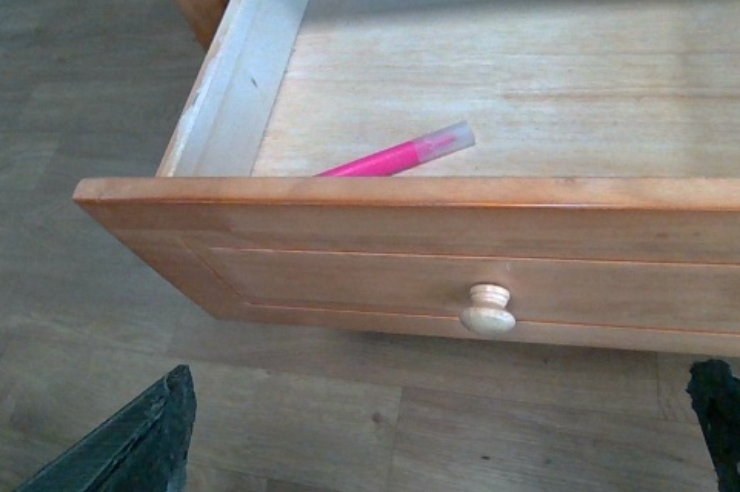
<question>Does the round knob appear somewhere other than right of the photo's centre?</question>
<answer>no</answer>
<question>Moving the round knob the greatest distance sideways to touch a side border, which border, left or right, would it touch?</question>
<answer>left</answer>
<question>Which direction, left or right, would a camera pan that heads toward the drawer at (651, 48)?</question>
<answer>right</answer>
